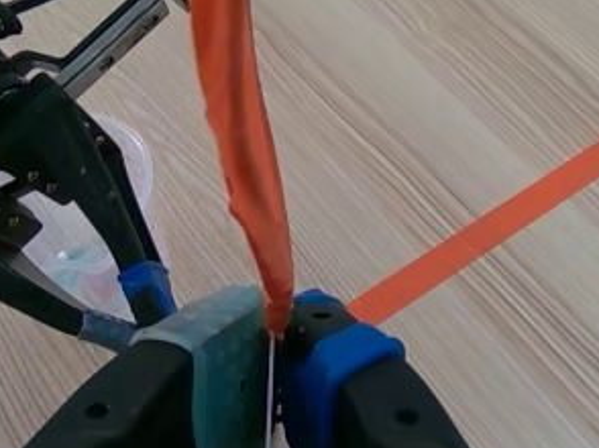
- Check if the spot at pixel (400, 184) is closer to camera than the spot at pixel (62, 74). Answer yes or no.
- No
- Camera distance of the spot at pixel (489, 106)? Reply in plain English.
- The estimated depth of the spot at pixel (489, 106) from the camera is 51 cm.
- I'd like the distance from the camera to the spot at pixel (522, 440). Reply in plain English.
- The distance from the camera to the spot at pixel (522, 440) is 39 cm.
- How much distance separates the camera from the spot at pixel (286, 60)? Reply in plain English.
- From the viewpoint of this photo, the spot at pixel (286, 60) is 54 cm away.
- Who is nearer to the camera, the spot at pixel (324, 396) or the spot at pixel (45, 308)? Reply in plain English.
- For the spot at pixel (324, 396) versus the spot at pixel (45, 308), closer to the camera is the spot at pixel (324, 396).
